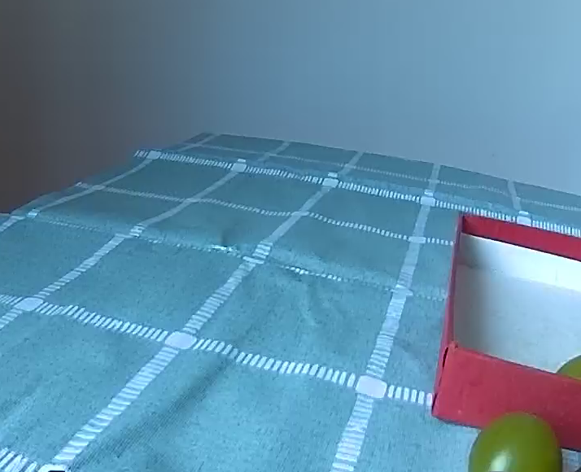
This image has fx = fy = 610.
Query: If I'm looking through this camera, how far away is the surface at 104,22? [centimeters]
Result: I'd estimate 83.9 cm.
Query: If I'm looking through this camera, how far away is the surface at 93,259? [centimeters]
Result: I'd estimate 35.3 cm.
Query: If I'm looking through this camera, how far away is the surface at 302,2? [centimeters]
Result: I'd estimate 82.9 cm.
Query: If I'm looking through this camera, how far away is the surface at 429,222? [centimeters]
Result: I'd estimate 48.1 cm.
Query: If I'm looking through this camera, how far away is the surface at 85,307? [centimeters]
Result: I'd estimate 29.4 cm.
